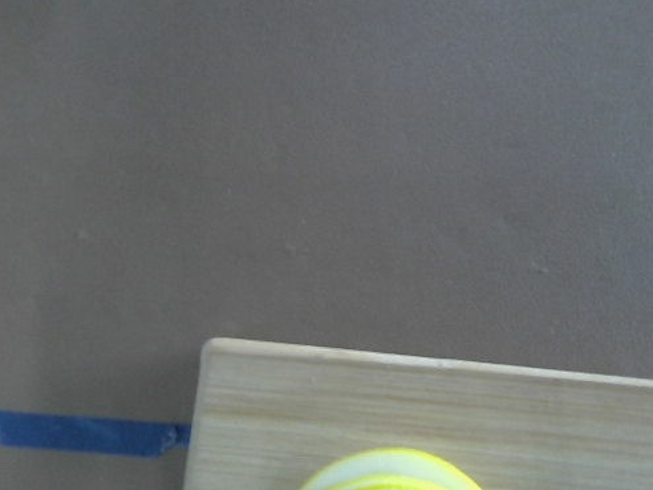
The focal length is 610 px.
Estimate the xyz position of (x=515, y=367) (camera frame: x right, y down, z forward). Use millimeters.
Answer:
(51, 33, 166)

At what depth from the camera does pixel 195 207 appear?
195mm

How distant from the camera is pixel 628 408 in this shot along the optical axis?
0.16 m

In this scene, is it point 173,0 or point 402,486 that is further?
point 173,0

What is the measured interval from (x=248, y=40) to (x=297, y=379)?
0.11 metres

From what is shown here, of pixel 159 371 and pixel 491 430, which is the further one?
pixel 159 371

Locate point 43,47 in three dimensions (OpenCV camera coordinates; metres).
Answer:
(-0.096, -0.067, 0.208)

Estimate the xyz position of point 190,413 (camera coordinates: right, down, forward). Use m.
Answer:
(-0.041, 0.050, 0.184)

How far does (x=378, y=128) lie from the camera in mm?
195

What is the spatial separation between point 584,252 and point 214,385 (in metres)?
0.12

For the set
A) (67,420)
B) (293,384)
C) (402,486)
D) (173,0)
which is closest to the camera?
(402,486)

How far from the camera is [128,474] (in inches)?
7.16

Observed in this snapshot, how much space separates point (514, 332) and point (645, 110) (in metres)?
0.08

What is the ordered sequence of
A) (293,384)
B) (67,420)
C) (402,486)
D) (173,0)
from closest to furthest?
(402,486) → (293,384) → (67,420) → (173,0)

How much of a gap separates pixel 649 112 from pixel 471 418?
0.11 meters

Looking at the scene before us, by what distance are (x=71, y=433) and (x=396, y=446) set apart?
0.10 meters

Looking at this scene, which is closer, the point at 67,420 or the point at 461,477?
the point at 461,477

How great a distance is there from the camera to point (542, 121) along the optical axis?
19.2 centimetres

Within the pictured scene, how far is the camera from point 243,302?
0.19 metres

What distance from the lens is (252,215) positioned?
0.19 metres

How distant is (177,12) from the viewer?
20.7 cm

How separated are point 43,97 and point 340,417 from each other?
5.63 inches

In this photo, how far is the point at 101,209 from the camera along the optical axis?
0.647 feet
